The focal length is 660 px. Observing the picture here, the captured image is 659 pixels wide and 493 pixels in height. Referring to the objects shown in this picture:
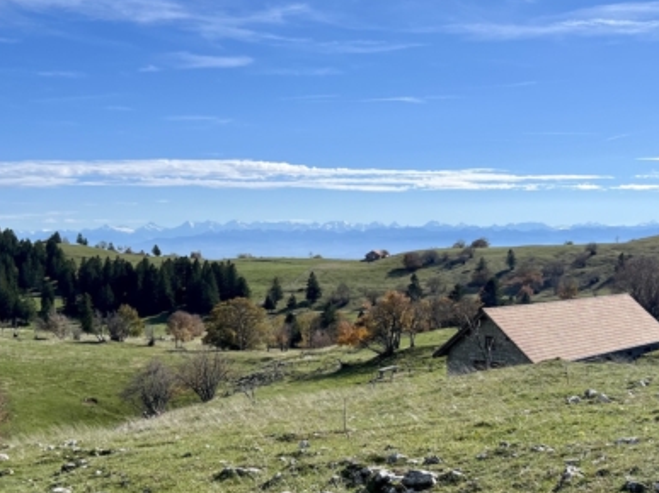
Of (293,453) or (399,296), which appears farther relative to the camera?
(399,296)

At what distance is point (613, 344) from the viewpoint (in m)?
43.5

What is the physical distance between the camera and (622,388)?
21377mm

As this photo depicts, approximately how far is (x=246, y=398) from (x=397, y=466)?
1389 inches

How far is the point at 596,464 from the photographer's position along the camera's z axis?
1034 centimetres

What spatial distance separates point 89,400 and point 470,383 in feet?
186

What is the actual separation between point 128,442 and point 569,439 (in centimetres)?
1324

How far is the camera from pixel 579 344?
4132 cm

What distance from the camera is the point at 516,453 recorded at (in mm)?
12349

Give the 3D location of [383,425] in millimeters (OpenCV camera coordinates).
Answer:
(1550, 5031, 18387)

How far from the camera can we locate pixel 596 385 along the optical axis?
2251 centimetres

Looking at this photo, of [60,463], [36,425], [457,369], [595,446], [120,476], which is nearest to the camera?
[595,446]

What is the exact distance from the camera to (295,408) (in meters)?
24.9

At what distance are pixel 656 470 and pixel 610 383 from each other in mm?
14375

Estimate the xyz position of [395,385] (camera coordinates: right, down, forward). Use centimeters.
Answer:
(343, 709, 3345)

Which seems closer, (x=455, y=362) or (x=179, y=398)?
(x=455, y=362)

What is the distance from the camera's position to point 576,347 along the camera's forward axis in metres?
40.7

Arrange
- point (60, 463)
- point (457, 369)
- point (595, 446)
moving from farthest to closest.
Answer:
1. point (457, 369)
2. point (60, 463)
3. point (595, 446)

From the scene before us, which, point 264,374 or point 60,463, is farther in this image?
point 264,374

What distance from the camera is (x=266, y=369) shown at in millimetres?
73822

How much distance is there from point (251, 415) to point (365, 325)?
167ft

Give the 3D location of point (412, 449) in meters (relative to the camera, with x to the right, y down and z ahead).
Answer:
(1.77, 4.29, 13.82)

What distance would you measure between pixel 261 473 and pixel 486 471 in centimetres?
459
